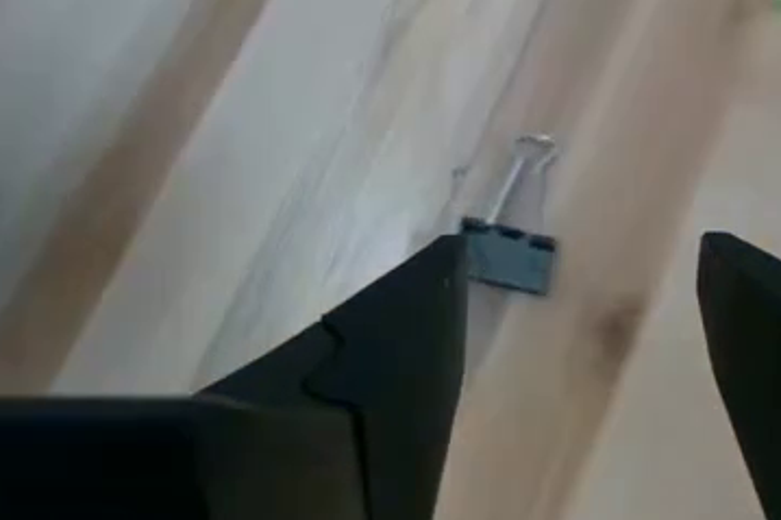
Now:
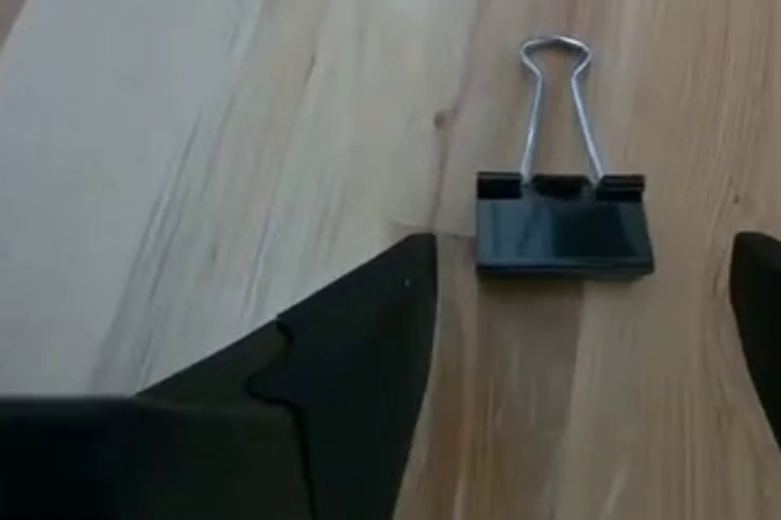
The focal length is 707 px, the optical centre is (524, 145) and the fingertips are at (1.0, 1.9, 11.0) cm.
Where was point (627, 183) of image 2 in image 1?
[548, 241]
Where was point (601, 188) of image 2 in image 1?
[532, 240]
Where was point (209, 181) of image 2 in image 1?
[317, 189]
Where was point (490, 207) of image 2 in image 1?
[462, 241]
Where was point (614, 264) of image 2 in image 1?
[528, 289]
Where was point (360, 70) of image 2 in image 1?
[416, 133]
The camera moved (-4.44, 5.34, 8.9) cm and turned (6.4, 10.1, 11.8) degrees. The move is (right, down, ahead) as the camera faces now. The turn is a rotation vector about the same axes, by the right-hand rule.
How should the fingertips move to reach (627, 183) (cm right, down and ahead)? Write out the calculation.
In image 1: (548, 241)
Lens distortion: small
With the camera's turn undone = (548, 241) rotated by (-6.4, -10.1, -11.8) degrees = (451, 329)
Disparity in x = 451 - 627 = -176 px
Pixels from centre = 451 - 524 = -73 px
Depth = (focal length * move right - pixels from centre * move ahead) / disparity = (707 * (-4.44) - (-73) * 8.9) / (-176) = (-3139.08 - (-649.7)) / (-176) = -2489.38 / (-176) = 14.1 cm
Right of the camera = (x - centre x) * depth / focal length = (627 - 524) * 14.1 / 707 = 2.1 cm
Down from the camera = (y - centre y) * depth / focal length = (183 - 145) * 14.1 / 707 = 0.8 cm
Offset = (right, down, depth) - fingertips = (2.1, 0.8, 14.1) - (1.0, 1.9, 11.0) = (1.1, -1.1, 3.1) cm
Is that point where the fingertips would close? no
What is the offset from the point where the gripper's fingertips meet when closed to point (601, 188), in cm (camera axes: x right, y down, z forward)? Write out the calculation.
In image 1: (532, 240)
Lens distortion: small
With the camera's turn undone = (532, 240) rotated by (-6.4, -10.1, -11.8) degrees = (434, 332)
Disparity in x = 434 - 601 = -167 px
Pixels from centre = 434 - 524 = -90 px
Depth = (focal length * move right - pixels from centre * move ahead) / disparity = (707 * (-4.44) - (-90) * 8.9) / (-167) = (-3139.08 - (-801)) / (-167) = -2338.08 / (-167) = 14.0 cm
Right of the camera = (x - centre x) * depth / focal length = (601 - 524) * 14.0 / 707 = 1.5 cm
Down from the camera = (y - centre y) * depth / focal length = (188 - 145) * 14.0 / 707 = 0.9 cm
Offset = (right, down, depth) - fingertips = (1.5, 0.9, 14.0) - (1.0, 1.9, 11.0) = (0.5, -1.0, 3.0) cm
Is that point where the fingertips would close? no
